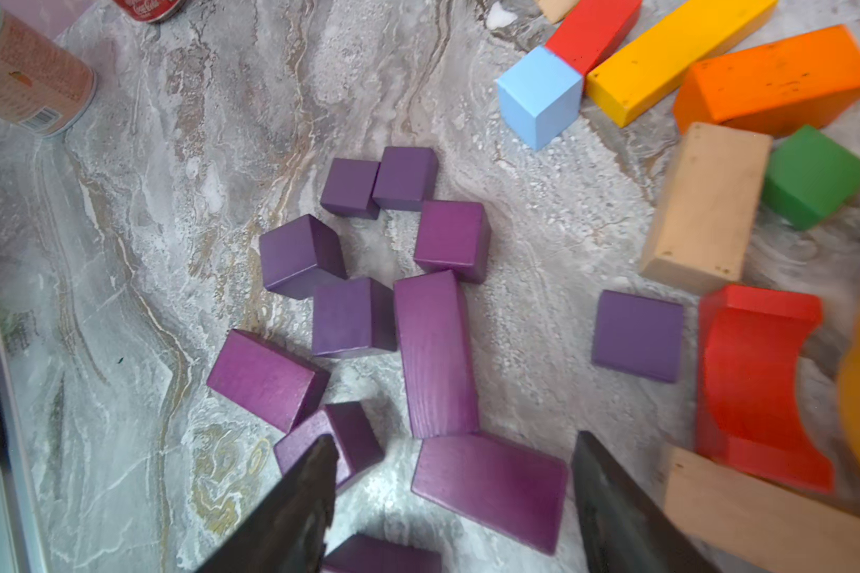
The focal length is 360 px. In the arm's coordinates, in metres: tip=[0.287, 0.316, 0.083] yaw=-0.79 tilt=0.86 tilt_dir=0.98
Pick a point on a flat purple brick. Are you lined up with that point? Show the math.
Flat purple brick: pixel (489, 488)
Spot straight below the gripper: (480, 435)
Error right in the picture ≈ 0.003 m
Error up in the picture ≈ -0.018 m
Picture right, in the arm's axes = (cos(yaw), sin(yaw)) = (cos(-0.79), sin(-0.79)) = (0.704, -0.710)
Picture up, in the arm's axes = (-sin(yaw), cos(yaw)) = (0.710, 0.704)
Move = error right × picture right + error up × picture up = 0.003 × (0.704, -0.710) + (-0.018) × (0.710, 0.704) = (-0.011, -0.015) m
New position = tip + move = (0.287, 0.316) + (-0.011, -0.015) = (0.276, 0.301) m
Distance to move = √((-0.011)² + (-0.015)²) = 0.019 m
Lined up (within 0.02 m)? 0.019 < 0.02, so yes
